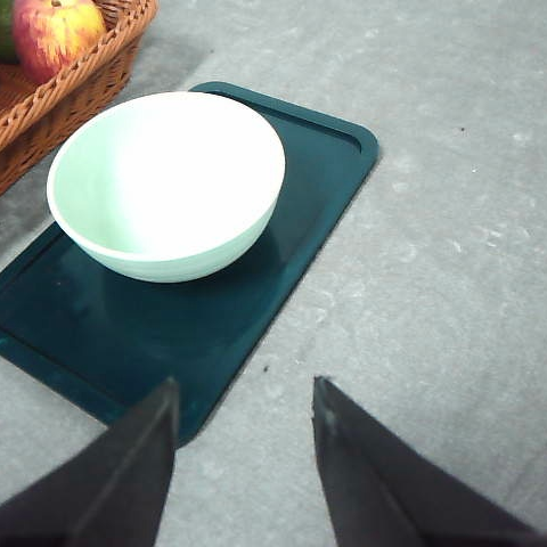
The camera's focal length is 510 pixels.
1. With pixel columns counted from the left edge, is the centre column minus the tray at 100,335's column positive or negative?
positive
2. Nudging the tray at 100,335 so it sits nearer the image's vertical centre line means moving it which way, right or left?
right
